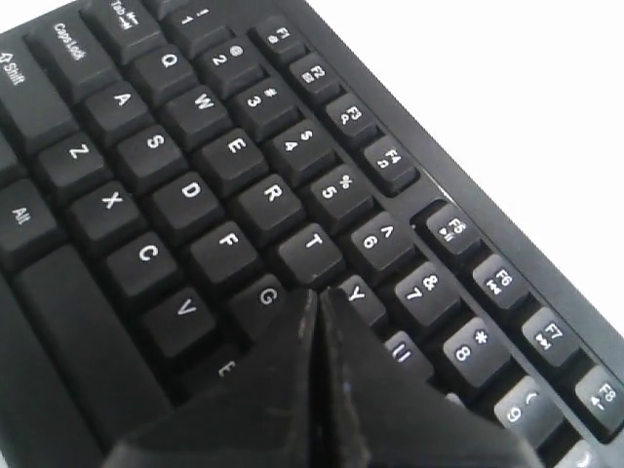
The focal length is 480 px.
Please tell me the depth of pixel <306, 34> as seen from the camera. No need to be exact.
About 16 cm

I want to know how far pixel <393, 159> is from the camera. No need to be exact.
About 15 cm

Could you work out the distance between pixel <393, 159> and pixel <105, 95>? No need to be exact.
About 9 cm

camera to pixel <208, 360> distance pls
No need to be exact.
About 12 cm

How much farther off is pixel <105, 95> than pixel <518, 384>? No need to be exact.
About 2 cm

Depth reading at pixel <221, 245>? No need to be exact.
About 13 cm

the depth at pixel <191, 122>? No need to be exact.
About 14 cm

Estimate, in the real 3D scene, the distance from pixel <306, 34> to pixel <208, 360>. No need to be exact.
About 11 cm

